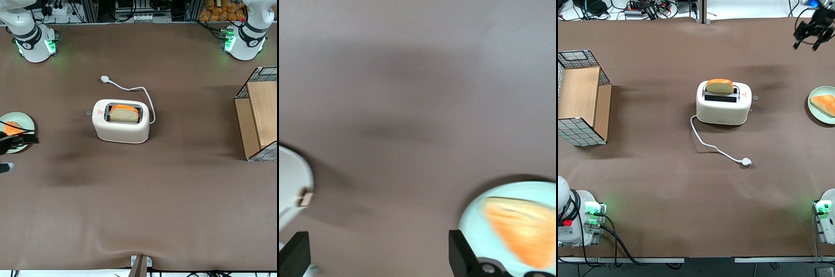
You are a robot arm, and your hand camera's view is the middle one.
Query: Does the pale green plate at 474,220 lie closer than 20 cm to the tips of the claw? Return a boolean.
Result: false
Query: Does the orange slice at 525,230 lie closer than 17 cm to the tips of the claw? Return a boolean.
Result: false
